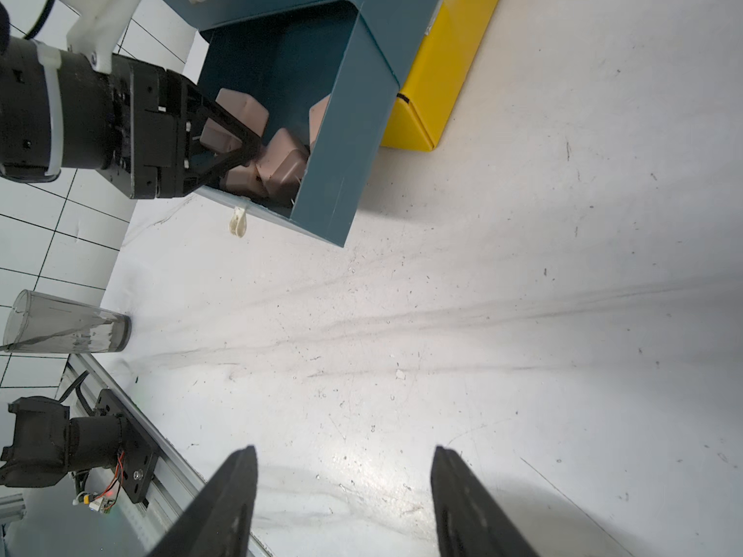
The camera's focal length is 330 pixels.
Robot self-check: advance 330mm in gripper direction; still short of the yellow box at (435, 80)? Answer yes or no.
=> no
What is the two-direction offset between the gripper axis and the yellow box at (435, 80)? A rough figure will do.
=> right 0.07m; up 0.10m
